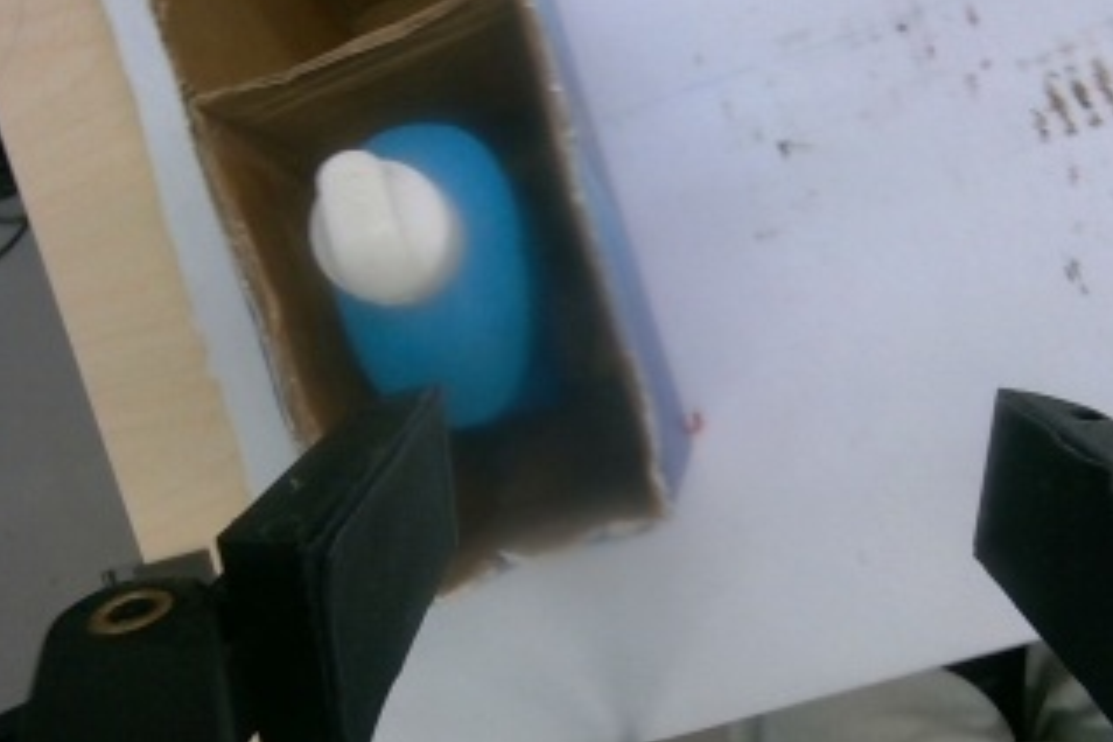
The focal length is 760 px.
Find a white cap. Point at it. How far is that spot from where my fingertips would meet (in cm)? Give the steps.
Where the fingertips would meet: pixel (705, 429), depth ~ 11.4 cm
White cap: pixel (425, 264), depth ~ 17.5 cm
Forward = object depth - fingertip depth = 17.5 - 11.4 = 6.1 cm
Right of the fingertips ~ -5.9 cm
Down from the fingertips ~ -3.4 cm
Straight-line distance = sqrt(forward**2 + right**2 + down**2) = sqrt(6.1**2 + (-5.9)**2 + (-3.4)**2) = 9.1 cm
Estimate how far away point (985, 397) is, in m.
0.353
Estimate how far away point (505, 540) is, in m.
0.214
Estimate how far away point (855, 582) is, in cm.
36.2
